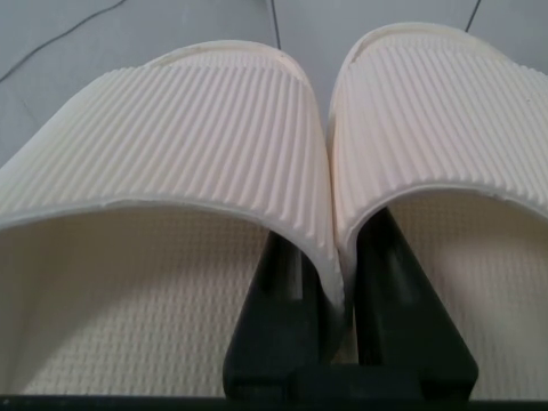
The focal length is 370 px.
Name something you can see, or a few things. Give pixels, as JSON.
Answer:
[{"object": "white slippers", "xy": [202, 148]}]

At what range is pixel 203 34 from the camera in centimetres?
111.2

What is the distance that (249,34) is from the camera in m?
1.08

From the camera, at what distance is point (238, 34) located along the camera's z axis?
42.80 inches

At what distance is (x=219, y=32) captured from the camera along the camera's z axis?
1.10 metres

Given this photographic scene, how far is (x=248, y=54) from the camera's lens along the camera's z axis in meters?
0.17
